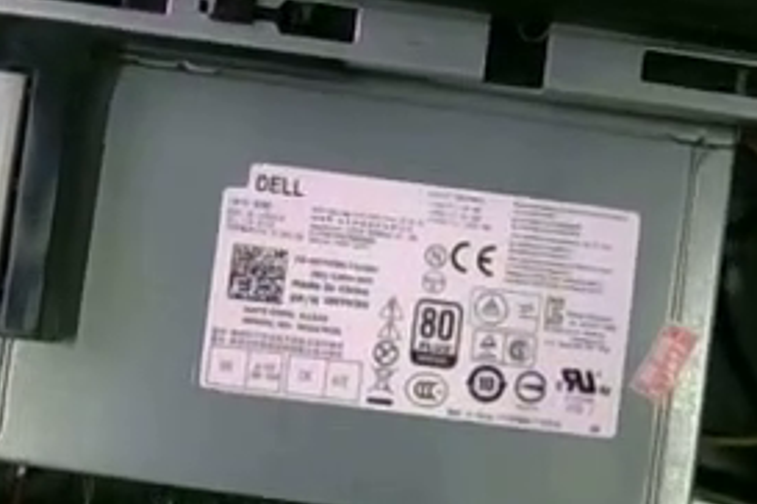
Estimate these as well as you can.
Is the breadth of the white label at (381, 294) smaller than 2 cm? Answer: no
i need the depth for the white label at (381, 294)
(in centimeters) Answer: 20.3 cm.
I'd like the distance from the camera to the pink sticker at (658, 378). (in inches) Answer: Roughly 8.0 in.
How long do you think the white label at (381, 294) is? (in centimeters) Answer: It's 7.7 cm long.
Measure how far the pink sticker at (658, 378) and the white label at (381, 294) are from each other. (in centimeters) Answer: That's roughly 5.4 cm.
